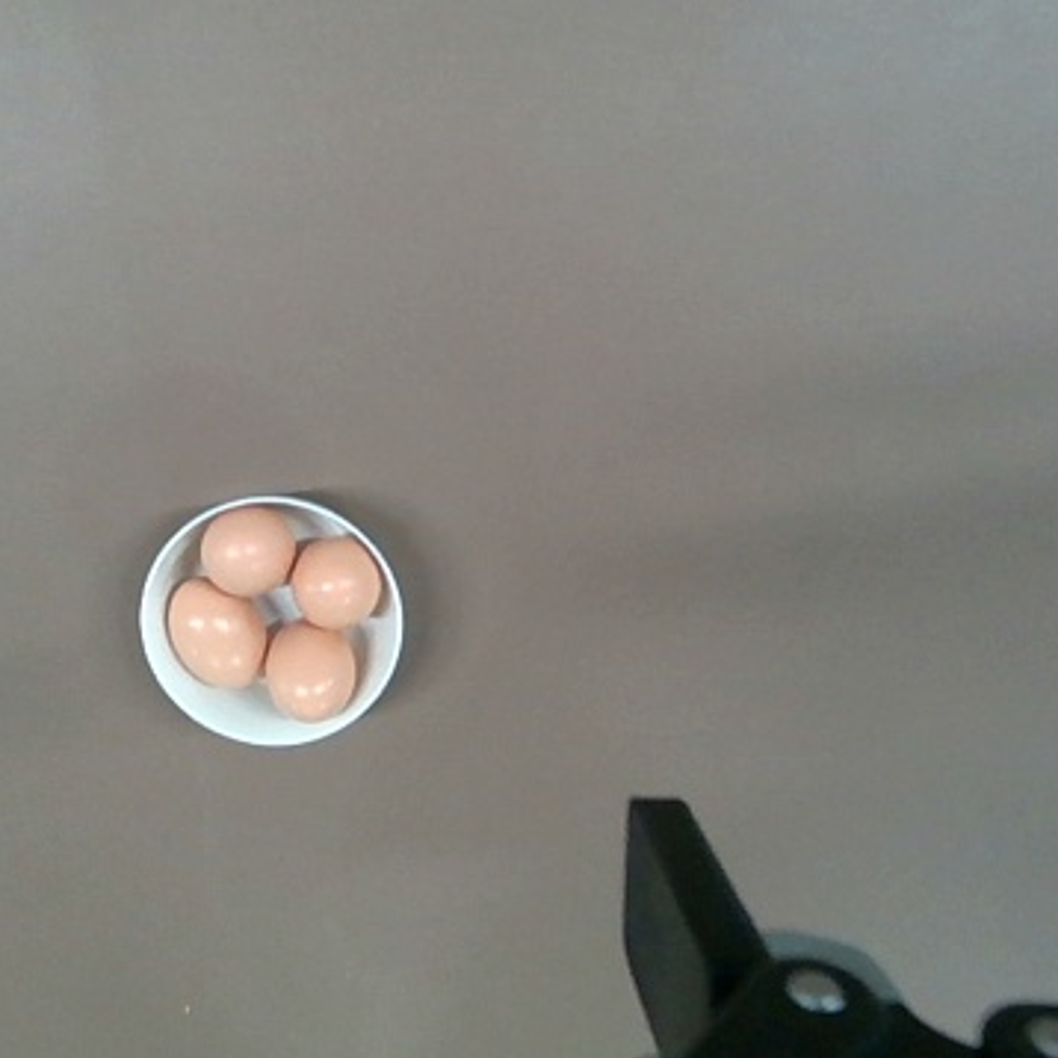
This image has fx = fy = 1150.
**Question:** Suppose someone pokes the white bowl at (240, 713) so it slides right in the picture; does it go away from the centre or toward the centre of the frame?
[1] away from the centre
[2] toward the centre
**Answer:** 2

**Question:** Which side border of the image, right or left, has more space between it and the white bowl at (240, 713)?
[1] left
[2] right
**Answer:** 2

